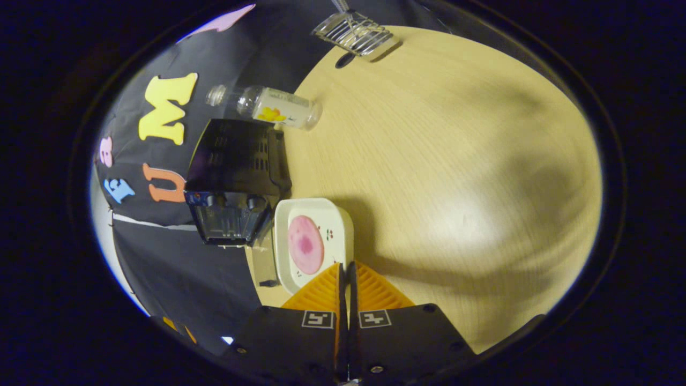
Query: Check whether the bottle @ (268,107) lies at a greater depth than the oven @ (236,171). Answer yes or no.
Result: No.
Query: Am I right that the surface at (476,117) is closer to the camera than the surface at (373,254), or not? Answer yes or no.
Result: Yes.
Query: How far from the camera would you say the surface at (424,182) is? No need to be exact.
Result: The surface at (424,182) lies at roughly 0.12 metres from the camera.
